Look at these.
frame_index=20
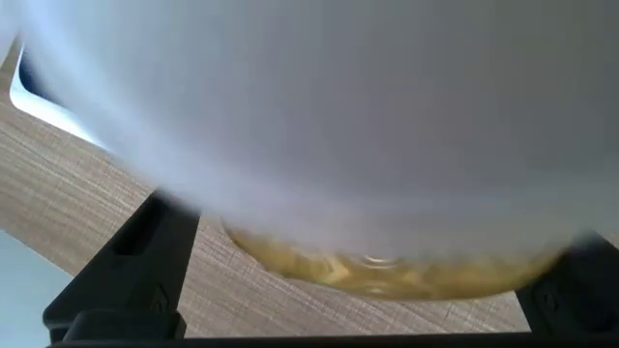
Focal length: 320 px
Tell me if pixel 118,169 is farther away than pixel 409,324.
yes
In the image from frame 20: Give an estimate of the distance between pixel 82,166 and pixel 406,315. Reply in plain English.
The distance is about 22.9 centimeters.
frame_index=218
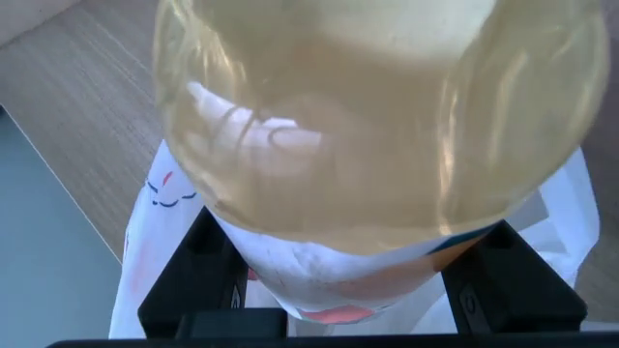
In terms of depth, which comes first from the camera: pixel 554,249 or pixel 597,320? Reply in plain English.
Going with pixel 554,249.
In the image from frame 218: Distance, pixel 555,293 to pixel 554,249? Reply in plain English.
Looks like 12.0 centimeters.
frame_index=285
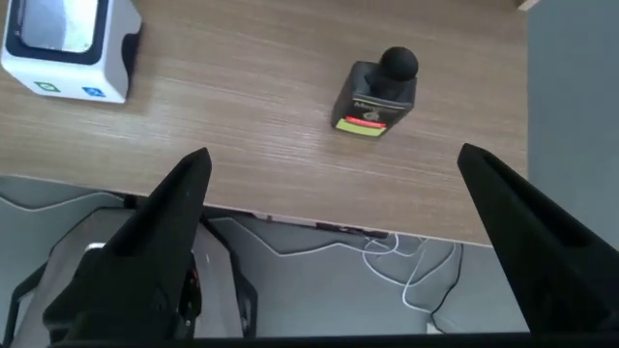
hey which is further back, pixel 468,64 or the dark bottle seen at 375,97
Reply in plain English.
pixel 468,64
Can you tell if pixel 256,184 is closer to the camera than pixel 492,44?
yes
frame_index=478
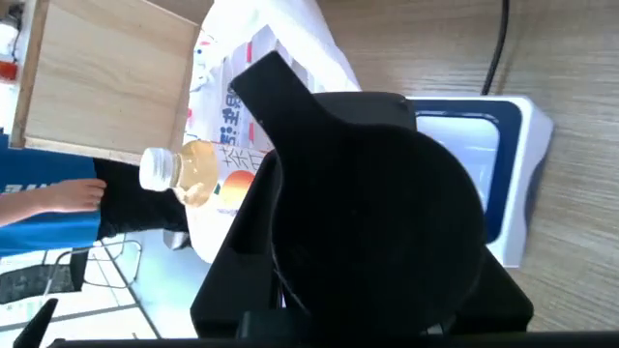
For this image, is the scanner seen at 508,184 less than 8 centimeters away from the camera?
no
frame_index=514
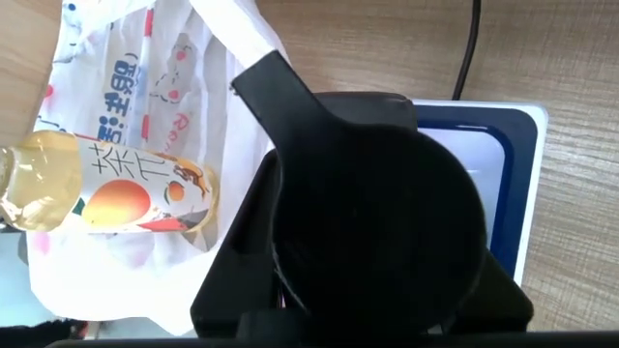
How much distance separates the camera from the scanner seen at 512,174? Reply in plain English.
The depth is 15.5 centimeters.
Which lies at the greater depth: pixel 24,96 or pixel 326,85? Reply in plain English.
Pixel 24,96 sits farther back.
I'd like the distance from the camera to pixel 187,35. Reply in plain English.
Roughly 34.9 centimeters.
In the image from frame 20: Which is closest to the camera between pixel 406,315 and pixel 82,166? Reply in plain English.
Closer: pixel 406,315
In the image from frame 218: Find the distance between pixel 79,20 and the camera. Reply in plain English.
37.8 centimeters from the camera.
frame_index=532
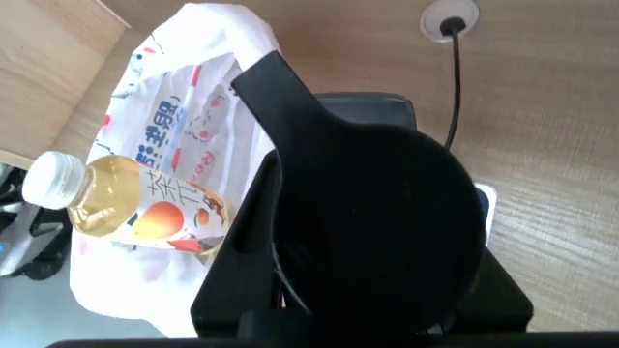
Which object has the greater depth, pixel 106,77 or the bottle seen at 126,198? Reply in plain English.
The more distant is pixel 106,77.
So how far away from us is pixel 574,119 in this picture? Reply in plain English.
It's roughly 26.3 centimeters from the lens.
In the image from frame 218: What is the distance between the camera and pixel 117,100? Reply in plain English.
Its depth is about 31.6 centimeters.
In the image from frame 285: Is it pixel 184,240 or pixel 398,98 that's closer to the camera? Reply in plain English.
Pixel 184,240 is closer to the camera.
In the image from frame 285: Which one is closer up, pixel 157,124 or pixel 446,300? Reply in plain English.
Pixel 157,124, by the look of it.
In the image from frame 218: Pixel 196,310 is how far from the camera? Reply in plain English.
Around 6.7 centimeters.
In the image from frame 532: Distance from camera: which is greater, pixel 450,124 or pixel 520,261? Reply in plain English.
Pixel 450,124 is the more distant one.
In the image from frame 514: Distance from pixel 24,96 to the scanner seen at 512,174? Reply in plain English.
About 68.0 centimeters, straight-line.
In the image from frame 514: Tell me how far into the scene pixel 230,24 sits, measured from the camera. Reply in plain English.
About 21.0 centimeters.
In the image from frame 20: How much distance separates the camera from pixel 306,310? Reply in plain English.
I'd estimate 18.4 centimeters.
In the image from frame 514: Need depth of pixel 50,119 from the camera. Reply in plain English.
I'd estimate 28.0 centimeters.
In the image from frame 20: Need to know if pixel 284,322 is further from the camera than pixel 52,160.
no
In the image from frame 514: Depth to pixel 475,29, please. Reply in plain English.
About 22.4 centimeters from the camera.
